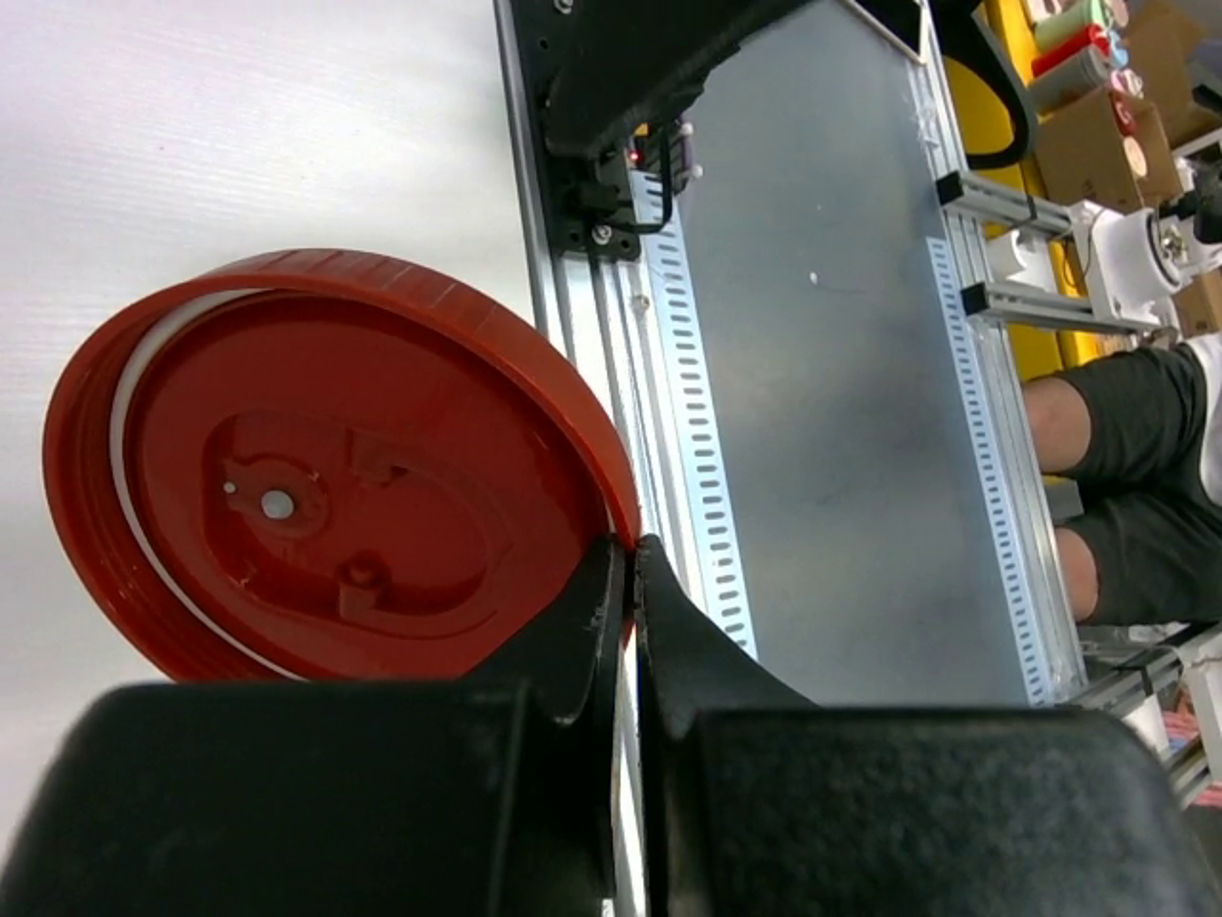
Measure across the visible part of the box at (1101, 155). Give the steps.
Physical size ~ 37.9 cm
Endpoints: (1043, 175), (1163, 135)
Size in pixels = sqrt((1163 - 1043)**2 + (175 - 135)**2) = 126 px
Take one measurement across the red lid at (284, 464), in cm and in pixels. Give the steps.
Physical size ~ 11.6 cm
Endpoints: (44, 464), (627, 464)
Size in pixels = 627 - 44 = 583 px
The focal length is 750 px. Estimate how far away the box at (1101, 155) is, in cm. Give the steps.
Depth = focal length * physical size / size in pixels = 750 * 37.9 / 126 = 225.6 cm
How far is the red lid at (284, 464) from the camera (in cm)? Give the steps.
Depth = focal length * physical size / size in pixels = 750 * 11.6 / 583 = 14.9 cm
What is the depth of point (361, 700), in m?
0.035
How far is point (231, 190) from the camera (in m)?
0.374
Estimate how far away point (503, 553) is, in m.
0.155
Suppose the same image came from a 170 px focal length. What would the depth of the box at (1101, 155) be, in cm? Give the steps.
Depth = focal length * physical size / size in pixels = 170 * 37.9 / 126 = 51.1 cm
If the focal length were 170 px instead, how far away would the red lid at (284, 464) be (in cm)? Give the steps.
Depth = focal length * physical size / size in pixels = 170 * 11.6 / 583 = 3.4 cm
